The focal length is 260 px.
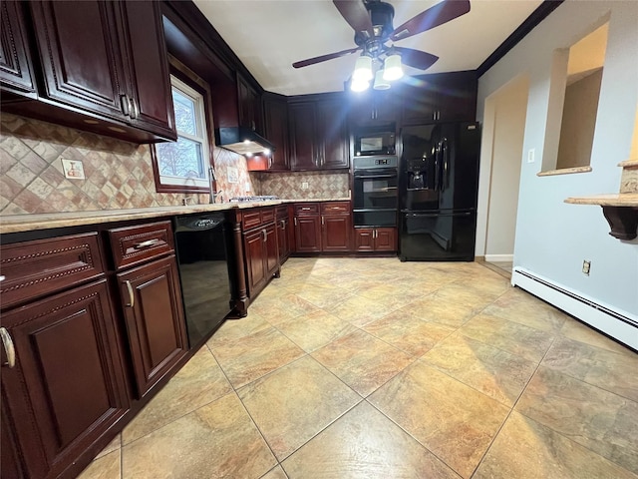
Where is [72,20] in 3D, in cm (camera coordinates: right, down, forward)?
(-106, -94, 109)

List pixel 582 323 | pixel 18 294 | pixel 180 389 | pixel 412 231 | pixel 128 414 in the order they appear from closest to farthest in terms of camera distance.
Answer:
pixel 18 294, pixel 128 414, pixel 180 389, pixel 582 323, pixel 412 231

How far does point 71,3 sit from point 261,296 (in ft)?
7.00

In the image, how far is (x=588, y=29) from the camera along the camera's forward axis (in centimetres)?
179

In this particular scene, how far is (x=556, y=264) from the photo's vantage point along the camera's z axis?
2.04 meters

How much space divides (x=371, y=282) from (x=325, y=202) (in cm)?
151

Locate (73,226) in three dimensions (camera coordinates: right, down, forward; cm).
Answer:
(-82, -4, 85)

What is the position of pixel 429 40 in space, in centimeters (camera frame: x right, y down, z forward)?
(109, -197, 253)

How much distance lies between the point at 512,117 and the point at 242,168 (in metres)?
3.51

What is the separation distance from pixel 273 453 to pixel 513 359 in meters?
1.35

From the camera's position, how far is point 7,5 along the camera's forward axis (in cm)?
89

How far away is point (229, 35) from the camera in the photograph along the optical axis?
2.31 meters

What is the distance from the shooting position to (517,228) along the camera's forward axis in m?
2.55

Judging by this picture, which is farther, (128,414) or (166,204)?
(166,204)

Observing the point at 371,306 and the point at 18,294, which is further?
the point at 371,306

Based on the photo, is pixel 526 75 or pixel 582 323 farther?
pixel 526 75

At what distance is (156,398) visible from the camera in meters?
1.24

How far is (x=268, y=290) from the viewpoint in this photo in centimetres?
262

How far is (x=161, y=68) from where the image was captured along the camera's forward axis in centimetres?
161

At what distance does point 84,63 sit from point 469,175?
3.63m

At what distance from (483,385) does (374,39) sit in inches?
94.5

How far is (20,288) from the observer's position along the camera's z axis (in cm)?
72

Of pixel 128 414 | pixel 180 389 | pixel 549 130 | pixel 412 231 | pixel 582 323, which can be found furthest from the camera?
pixel 412 231
